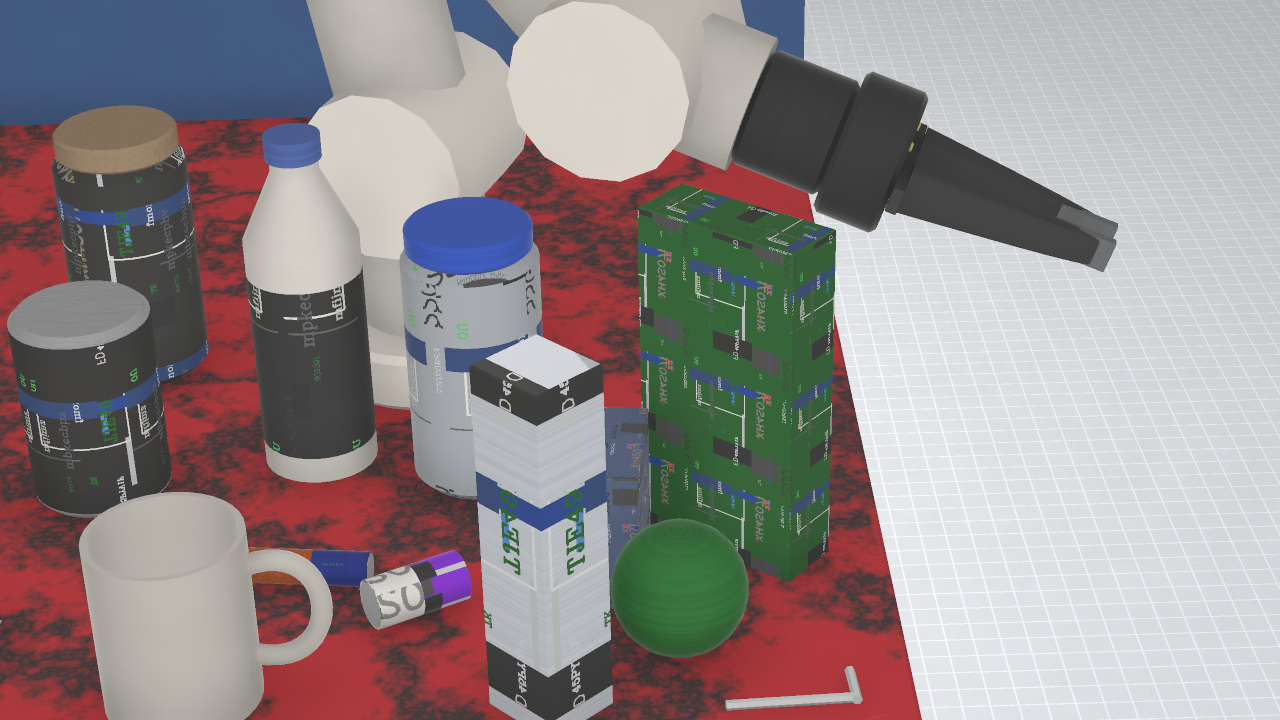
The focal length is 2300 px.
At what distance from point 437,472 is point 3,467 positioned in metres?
0.251

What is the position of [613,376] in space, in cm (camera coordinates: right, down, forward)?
(-1.6, 1.0, 136.5)

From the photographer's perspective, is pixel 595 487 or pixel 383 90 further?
pixel 383 90

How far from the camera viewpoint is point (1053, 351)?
116.85 inches

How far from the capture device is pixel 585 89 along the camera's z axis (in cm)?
118.5

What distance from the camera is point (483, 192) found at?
1314mm

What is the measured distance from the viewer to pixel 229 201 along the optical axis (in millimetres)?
1596

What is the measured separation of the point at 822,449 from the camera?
1.157 metres

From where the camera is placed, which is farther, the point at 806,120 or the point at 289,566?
the point at 806,120

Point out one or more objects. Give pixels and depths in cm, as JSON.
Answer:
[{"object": "jar", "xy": [461, 320], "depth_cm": 118.7}, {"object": "box", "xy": [738, 372], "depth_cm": 113.3}]

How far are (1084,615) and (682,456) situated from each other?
1363mm

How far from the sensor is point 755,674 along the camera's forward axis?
3.616ft

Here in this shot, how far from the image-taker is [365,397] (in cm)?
126.1

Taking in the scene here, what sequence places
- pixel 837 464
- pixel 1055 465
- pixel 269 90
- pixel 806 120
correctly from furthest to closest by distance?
pixel 1055 465 → pixel 269 90 → pixel 837 464 → pixel 806 120

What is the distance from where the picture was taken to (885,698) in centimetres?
108.4

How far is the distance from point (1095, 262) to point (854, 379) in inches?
67.46

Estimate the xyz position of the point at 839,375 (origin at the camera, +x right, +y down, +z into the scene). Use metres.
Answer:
(0.118, 0.009, 1.361)

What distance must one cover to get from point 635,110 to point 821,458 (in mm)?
202
